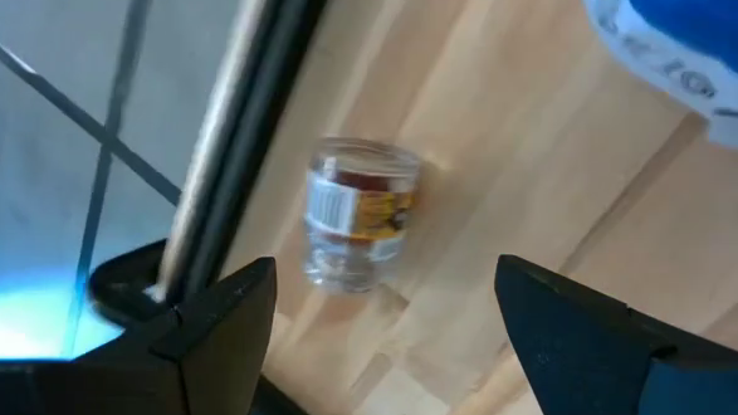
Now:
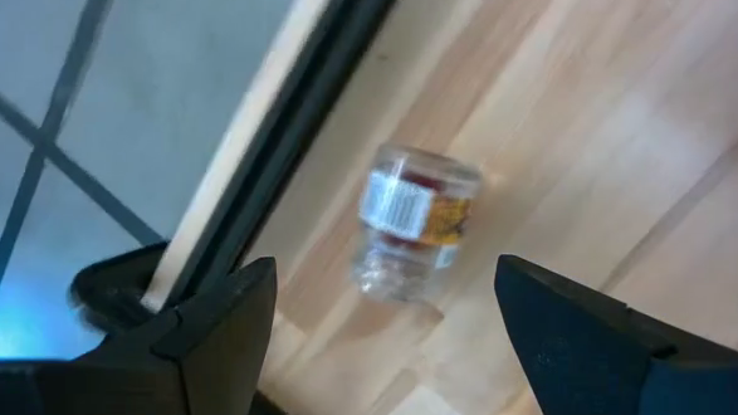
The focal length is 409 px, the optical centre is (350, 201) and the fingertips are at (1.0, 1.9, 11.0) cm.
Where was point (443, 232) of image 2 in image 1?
[374, 228]
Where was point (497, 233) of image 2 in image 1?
[451, 220]
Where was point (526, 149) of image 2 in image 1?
[467, 139]
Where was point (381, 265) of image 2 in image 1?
[327, 262]
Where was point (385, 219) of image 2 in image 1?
[320, 219]
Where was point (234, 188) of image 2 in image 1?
[206, 190]
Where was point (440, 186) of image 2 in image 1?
[378, 182]
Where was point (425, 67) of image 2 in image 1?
[365, 58]
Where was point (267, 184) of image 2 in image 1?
[232, 184]
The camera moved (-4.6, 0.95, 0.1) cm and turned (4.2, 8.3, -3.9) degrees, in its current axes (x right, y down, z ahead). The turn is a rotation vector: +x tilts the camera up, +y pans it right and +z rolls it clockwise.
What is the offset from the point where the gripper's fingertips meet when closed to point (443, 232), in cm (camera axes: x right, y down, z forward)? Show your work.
Match in image 1: (374, 228)
Lens distortion: small
Corrected for the turn = (374, 228) rotated by (-4.2, -8.3, 3.9) degrees = (312, 258)
Disparity in x = 312 - 443 = -131 px
Pixels from centre = 312 - 350 = -38 px
Depth = (focal length * move right - pixels from centre * move ahead) / disparity = (409 * (-4.6) - (-38) * 0.1) / (-131) = (-1881.4 - (-3.8)) / (-131) = -1877.6 / (-131) = 14.3 cm
Right of the camera = (x - centre x) * depth / focal length = (443 - 350) * 14.3 / 409 = 3.3 cm
Down from the camera = (y - centre y) * depth / focal length = (232 - 201) * 14.3 / 409 = 1.1 cm
From the fingertips = (right, down, depth) - fingertips = (3.3, 1.1, 14.3) - (1.0, 1.9, 11.0) = (2.3, -0.8, 3.3) cm
Between the fingers? no
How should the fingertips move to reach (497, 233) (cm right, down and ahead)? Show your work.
Match in image 1: (451, 220)
Lens distortion: small
Corrected for the turn = (451, 220) rotated by (-4.2, -8.3, 3.9) degrees = (388, 254)
Disparity in x = 388 - 497 = -109 px
Pixels from centre = 388 - 350 = 38 px
Depth = (focal length * move right - pixels from centre * move ahead) / disparity = (409 * (-4.6) - 38 * 0.1) / (-109) = (-1881.4 - 3.8) / (-109) = -1885.2 / (-109) = 17.3 cm
Right of the camera = (x - centre x) * depth / focal length = (497 - 350) * 17.3 / 409 = 6.2 cm
Down from the camera = (y - centre y) * depth / focal length = (233 - 201) * 17.3 / 409 = 1.4 cm
From the fingertips = (right, down, depth) - fingertips = (6.2, 1.4, 17.3) - (1.0, 1.9, 11.0) = (5.2, -0.5, 6.3) cm
Between the fingers? no
